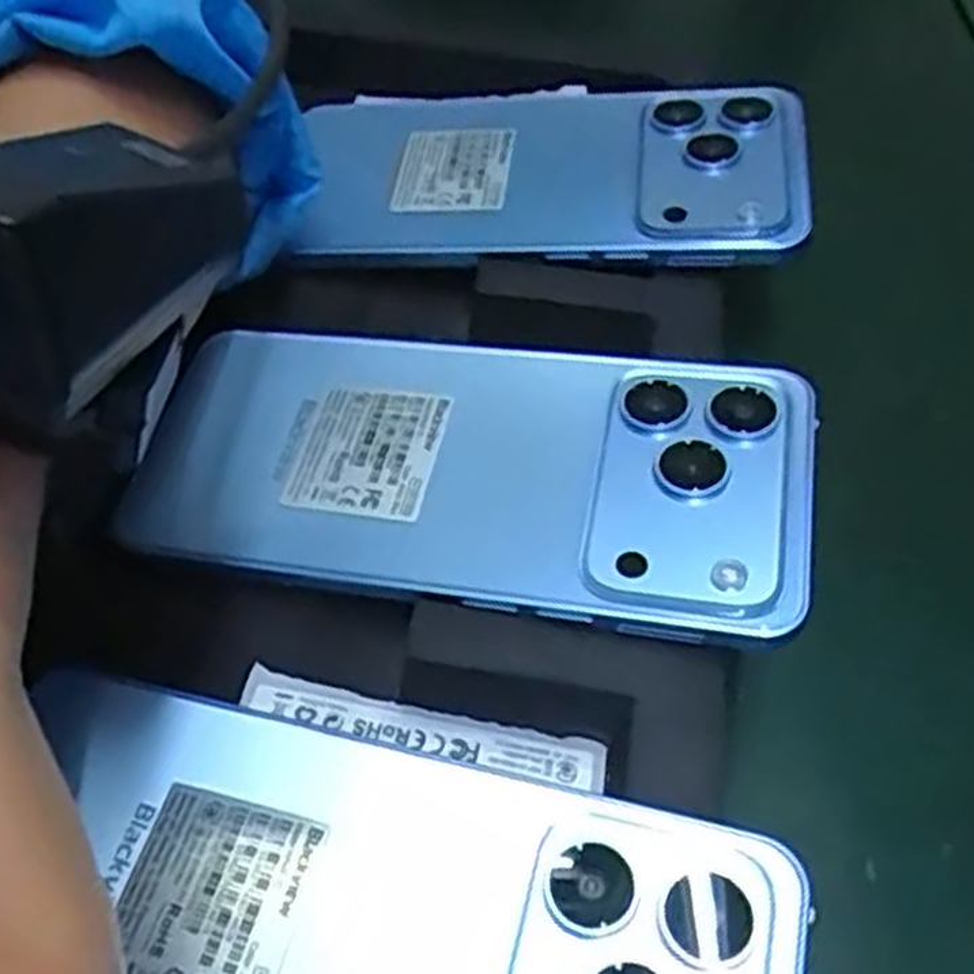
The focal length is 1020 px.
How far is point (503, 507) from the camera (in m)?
0.242
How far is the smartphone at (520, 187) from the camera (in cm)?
31.3
